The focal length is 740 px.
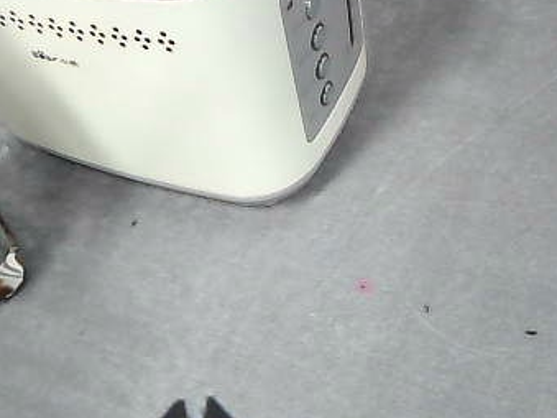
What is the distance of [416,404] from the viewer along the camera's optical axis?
385mm

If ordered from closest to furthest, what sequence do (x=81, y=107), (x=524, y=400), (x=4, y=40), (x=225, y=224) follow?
(x=524, y=400) → (x=4, y=40) → (x=81, y=107) → (x=225, y=224)

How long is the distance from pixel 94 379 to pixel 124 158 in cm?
14.1

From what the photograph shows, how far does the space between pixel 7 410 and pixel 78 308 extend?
0.07 meters

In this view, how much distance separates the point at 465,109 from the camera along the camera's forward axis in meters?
0.49

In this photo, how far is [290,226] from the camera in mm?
463

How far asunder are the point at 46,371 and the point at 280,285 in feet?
0.49

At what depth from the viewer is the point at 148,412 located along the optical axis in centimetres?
40.5

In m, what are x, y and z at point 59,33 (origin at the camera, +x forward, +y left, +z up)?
(0.386, 0.114, 0.091)

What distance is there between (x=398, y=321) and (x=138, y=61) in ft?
0.65

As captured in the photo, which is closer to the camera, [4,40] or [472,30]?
[4,40]

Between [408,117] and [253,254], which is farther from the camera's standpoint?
[408,117]

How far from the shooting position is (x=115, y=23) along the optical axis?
1.173 ft

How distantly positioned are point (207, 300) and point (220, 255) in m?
0.03

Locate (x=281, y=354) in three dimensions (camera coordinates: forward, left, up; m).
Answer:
(0.413, -0.002, -0.082)

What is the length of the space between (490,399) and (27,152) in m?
0.36

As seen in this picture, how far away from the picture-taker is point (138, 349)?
42.9 centimetres

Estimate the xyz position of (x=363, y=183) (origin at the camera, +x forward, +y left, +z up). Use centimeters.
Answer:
(47.3, -5.3, 1.5)

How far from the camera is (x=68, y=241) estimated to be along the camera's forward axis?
48.6cm

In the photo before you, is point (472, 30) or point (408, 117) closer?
point (408, 117)

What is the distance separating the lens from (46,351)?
43.8cm

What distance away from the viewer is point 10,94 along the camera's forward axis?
46.6 cm

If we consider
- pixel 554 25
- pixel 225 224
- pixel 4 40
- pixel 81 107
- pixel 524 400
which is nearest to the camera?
pixel 524 400
